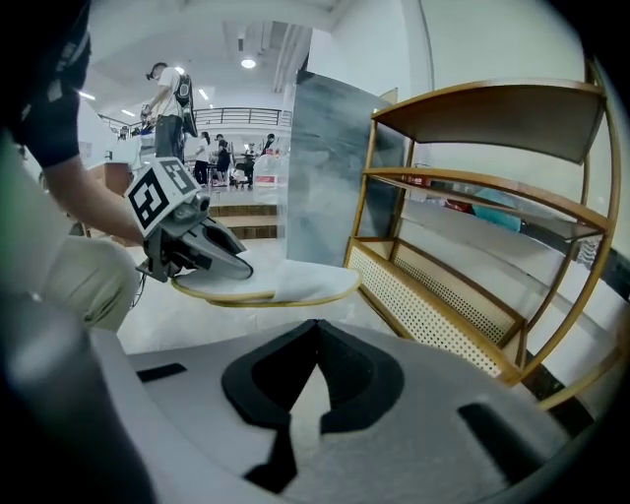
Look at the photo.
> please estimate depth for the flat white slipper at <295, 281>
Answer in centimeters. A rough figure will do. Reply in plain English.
In camera coordinates, the flat white slipper at <295, 281> has a depth of 22 cm.
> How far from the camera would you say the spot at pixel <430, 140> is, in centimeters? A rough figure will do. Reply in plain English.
The spot at pixel <430, 140> appears at a camera distance of 45 cm.
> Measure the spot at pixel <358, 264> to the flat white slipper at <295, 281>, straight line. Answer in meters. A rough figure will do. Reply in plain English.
The Euclidean distance from the spot at pixel <358, 264> to the flat white slipper at <295, 281> measures 0.39 m.
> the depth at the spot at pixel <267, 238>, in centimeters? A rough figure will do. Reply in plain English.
The range from the camera to the spot at pixel <267, 238> is 105 cm.
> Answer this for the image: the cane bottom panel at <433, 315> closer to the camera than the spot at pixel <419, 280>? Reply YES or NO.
YES.
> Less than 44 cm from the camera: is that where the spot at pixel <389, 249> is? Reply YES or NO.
NO.
